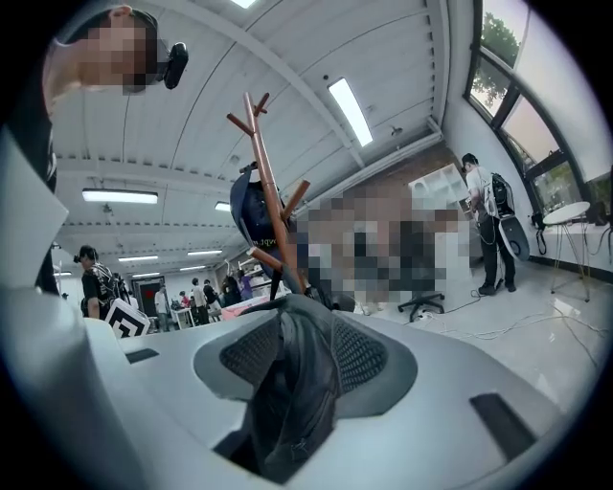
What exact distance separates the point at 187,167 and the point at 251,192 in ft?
7.669

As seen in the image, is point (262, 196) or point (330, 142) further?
point (330, 142)

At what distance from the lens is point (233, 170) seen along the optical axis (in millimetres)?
2125

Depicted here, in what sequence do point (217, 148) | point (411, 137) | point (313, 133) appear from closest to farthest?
point (217, 148) → point (313, 133) → point (411, 137)

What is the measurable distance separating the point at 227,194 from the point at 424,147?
160.65 inches

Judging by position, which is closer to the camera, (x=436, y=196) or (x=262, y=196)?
(x=262, y=196)

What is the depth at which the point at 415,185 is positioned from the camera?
2.251 m

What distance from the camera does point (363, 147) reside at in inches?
94.66

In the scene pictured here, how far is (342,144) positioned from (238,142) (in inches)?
67.29

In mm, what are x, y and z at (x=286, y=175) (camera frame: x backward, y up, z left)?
(-2704, 1326, 380)

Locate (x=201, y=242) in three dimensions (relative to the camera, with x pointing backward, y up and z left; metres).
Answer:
(-4.296, -0.011, 3.550)

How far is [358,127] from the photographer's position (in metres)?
1.567

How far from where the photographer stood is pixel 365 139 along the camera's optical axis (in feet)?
5.860

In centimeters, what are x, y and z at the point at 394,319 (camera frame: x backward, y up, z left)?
(-161.4, -102.4, -117.0)

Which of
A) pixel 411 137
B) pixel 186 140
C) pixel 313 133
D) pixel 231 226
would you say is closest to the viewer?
pixel 186 140

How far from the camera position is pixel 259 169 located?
13.16 inches

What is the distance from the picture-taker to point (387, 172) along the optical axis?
2.702 m

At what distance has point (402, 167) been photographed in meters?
2.509

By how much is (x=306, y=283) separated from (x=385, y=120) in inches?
115.67

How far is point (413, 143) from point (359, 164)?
1.168 meters

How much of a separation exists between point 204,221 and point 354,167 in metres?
3.939

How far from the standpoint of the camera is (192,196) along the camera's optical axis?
7.534ft
